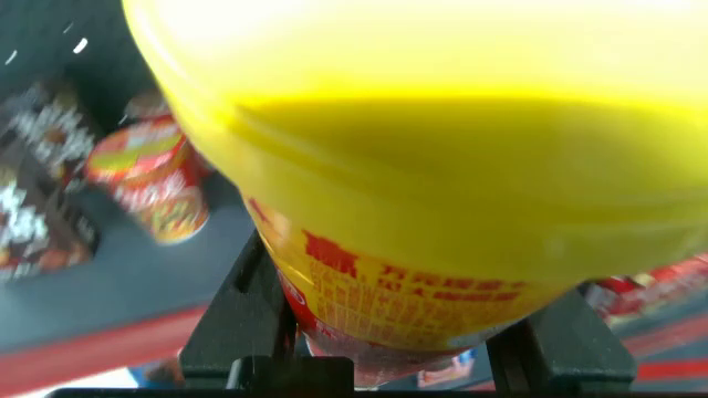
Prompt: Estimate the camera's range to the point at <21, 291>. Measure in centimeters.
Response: ~33.7cm

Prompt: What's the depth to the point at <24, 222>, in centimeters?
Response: ~33.0cm

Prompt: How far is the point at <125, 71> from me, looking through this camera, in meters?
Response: ~0.444m

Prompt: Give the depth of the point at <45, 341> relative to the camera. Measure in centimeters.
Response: ~29.8cm

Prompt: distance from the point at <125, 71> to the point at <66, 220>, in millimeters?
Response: ~208mm

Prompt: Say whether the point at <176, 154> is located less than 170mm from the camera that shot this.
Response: no

